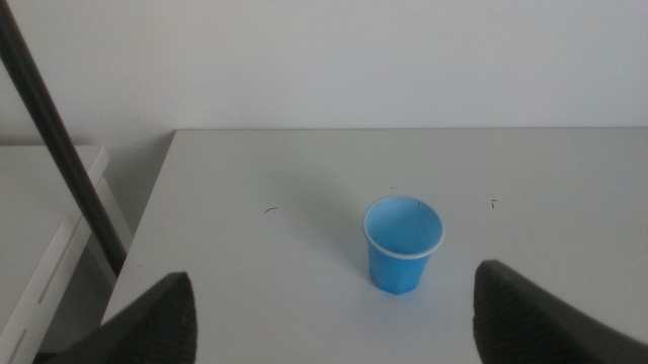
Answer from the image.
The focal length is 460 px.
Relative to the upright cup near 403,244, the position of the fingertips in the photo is lower.
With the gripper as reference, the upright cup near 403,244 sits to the right.
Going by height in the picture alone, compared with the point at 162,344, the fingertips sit higher.
